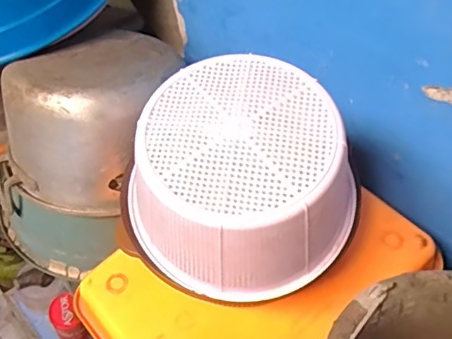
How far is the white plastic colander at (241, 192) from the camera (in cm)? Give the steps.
Opposite edges: (241, 53), (241, 302)
Physical size ≈ 21.3 cm
Size in pixels = 302 − 53 = 249 px
Focal length ≈ 510 px
Depth = focal length × physical size / size in pixels = 510 × 21.3 / 249 = 43.6 cm
